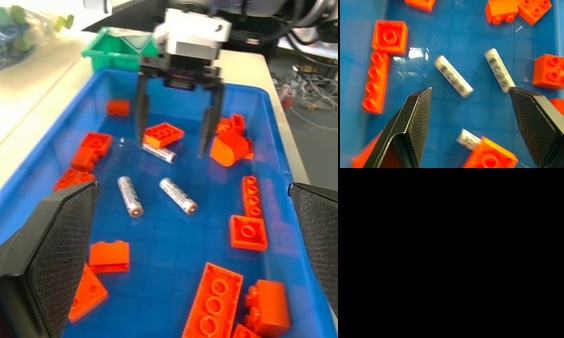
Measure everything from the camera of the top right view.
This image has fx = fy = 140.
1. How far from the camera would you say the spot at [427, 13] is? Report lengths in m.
0.169 metres
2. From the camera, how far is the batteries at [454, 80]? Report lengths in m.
0.144 metres
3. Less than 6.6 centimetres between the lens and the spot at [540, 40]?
no
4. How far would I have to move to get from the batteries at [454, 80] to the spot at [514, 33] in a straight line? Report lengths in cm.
9.7 centimetres
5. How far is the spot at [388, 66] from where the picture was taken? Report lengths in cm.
15.4 centimetres
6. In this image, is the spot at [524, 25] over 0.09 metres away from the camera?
yes
